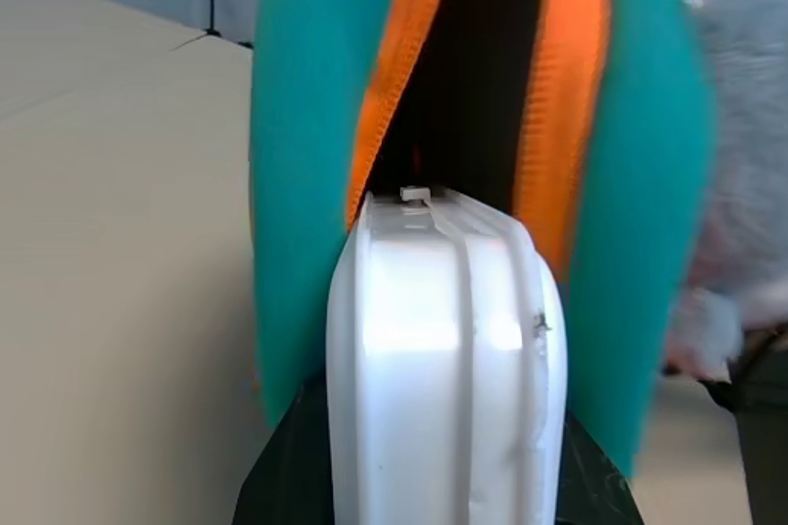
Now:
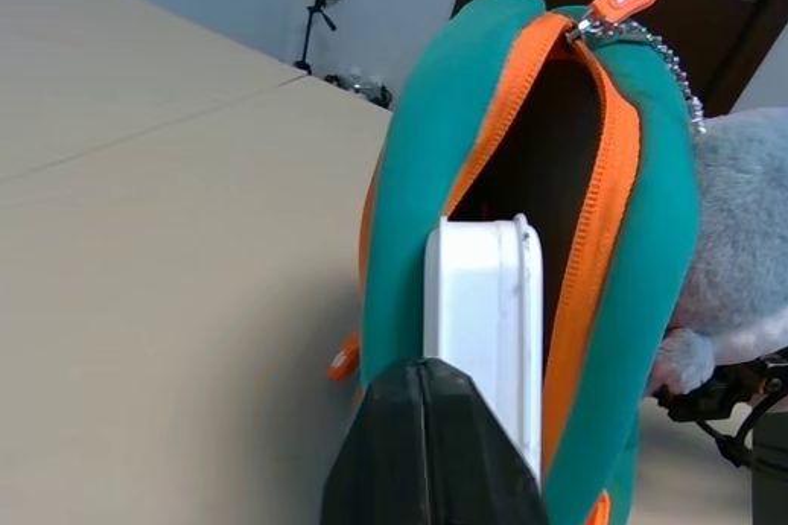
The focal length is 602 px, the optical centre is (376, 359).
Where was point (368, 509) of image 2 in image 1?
on the gripper
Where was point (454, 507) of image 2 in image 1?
on the gripper
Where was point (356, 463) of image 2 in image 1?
on the gripper
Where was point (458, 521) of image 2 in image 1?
on the gripper
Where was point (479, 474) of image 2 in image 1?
on the gripper
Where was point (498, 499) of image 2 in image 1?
on the gripper
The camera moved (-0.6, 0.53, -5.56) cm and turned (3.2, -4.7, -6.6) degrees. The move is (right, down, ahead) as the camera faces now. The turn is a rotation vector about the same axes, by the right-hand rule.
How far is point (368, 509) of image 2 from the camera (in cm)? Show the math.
Same point in image 1: it moves with the camera, so can't triangulate
Estimated depth ~ 7.8 cm
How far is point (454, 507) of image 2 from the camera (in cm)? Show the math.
Same point in image 1: it moves with the camera, so can't triangulate
Estimated depth ~ 7.7 cm
